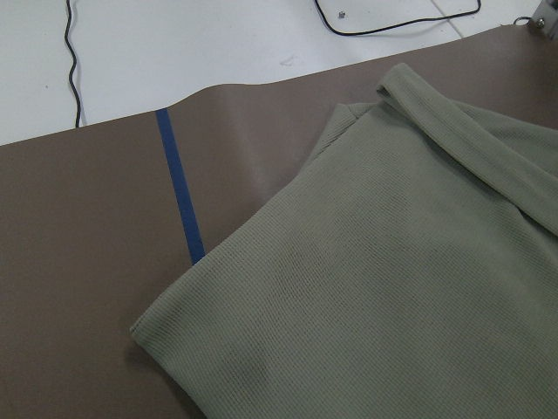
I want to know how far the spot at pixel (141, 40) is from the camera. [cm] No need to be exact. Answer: 55 centimeters
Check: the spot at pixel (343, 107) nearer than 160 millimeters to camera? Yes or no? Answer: No
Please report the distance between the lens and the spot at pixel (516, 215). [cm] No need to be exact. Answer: 30 centimeters
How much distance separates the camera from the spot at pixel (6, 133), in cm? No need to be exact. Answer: 47 centimeters
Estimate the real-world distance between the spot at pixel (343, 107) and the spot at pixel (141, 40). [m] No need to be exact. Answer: 0.34 meters
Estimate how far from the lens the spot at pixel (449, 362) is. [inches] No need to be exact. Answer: 10 inches
